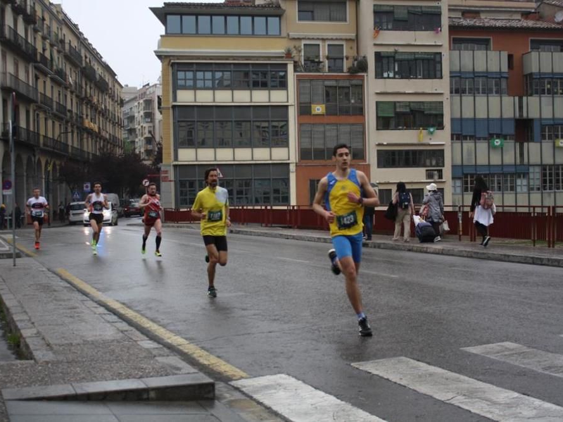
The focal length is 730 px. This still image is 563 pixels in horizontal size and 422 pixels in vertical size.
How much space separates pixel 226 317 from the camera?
28.0 ft

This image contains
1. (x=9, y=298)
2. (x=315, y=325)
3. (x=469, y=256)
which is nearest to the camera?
(x=315, y=325)

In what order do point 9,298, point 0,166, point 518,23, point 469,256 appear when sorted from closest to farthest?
point 9,298
point 469,256
point 0,166
point 518,23

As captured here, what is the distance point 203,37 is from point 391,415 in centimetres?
4915

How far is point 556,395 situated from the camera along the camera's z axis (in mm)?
4990

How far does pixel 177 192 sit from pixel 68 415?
46.4 metres

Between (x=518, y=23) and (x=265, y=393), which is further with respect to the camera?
(x=518, y=23)

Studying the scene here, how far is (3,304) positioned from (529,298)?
6.80 m

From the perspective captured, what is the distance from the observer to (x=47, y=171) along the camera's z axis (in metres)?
63.3

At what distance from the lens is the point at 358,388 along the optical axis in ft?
17.4

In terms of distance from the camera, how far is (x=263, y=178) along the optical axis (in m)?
51.7

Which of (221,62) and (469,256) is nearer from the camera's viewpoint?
(469,256)

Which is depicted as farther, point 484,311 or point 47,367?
point 484,311

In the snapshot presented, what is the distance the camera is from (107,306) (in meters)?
9.41

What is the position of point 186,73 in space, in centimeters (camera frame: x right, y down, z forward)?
(-654, -947, 5036)

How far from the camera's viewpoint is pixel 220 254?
10643mm

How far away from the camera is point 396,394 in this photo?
513 cm

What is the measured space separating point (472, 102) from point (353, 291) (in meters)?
50.2

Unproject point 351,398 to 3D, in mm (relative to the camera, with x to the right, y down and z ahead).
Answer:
(483, 1304, 5065)

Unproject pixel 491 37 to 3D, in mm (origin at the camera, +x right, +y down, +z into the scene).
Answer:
(16103, -13290, 55920)

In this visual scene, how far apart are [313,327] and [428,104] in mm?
48041

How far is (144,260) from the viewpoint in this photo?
16040mm

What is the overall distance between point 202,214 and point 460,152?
46.0m
